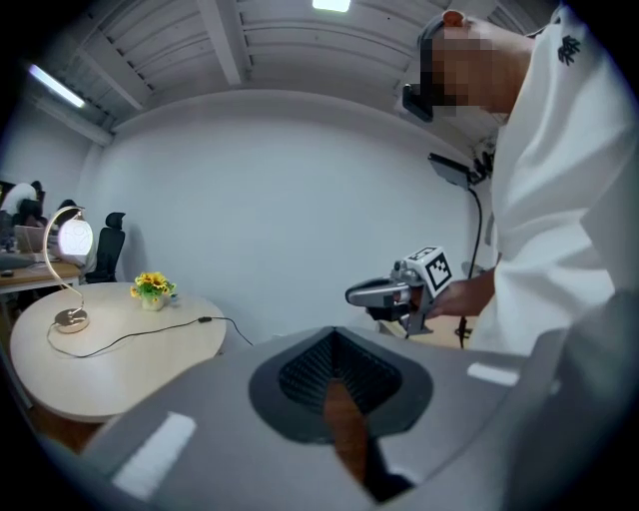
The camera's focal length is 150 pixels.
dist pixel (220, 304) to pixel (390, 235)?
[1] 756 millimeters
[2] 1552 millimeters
[2] 1552 millimeters
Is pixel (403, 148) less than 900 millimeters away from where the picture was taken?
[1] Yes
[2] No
[2] No
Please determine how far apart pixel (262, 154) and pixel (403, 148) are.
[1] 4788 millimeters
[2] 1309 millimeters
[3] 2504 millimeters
[2] 1309 millimeters
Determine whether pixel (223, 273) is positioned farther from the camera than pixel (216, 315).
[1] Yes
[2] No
[1] Yes
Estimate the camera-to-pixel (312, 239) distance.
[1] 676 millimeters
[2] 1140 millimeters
[2] 1140 millimeters
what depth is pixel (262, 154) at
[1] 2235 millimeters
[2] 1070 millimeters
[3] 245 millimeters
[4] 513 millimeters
[2] 1070 millimeters
